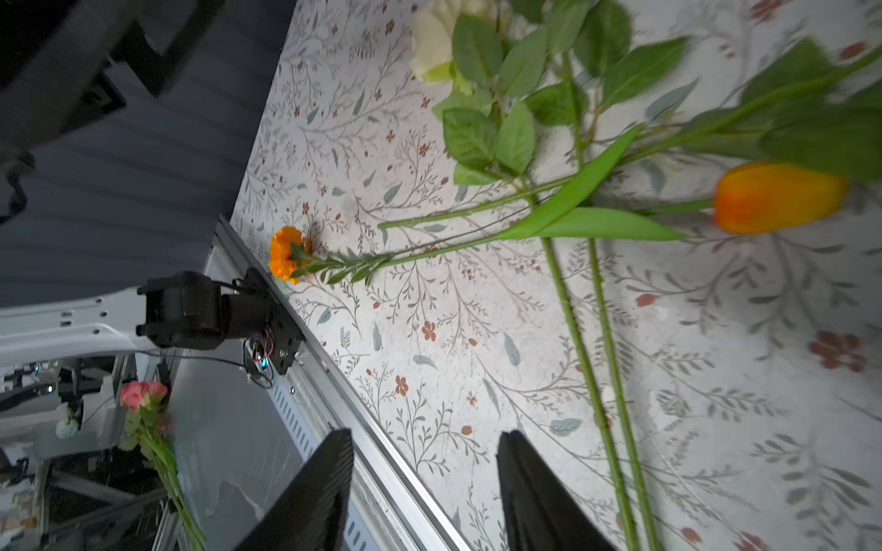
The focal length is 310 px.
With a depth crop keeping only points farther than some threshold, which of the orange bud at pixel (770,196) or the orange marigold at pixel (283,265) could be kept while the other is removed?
The orange marigold
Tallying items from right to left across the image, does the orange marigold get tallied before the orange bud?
No
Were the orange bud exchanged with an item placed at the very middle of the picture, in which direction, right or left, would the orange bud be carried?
Left
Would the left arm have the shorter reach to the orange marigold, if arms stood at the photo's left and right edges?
Yes
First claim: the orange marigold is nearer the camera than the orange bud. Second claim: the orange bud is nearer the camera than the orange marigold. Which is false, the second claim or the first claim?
The first claim
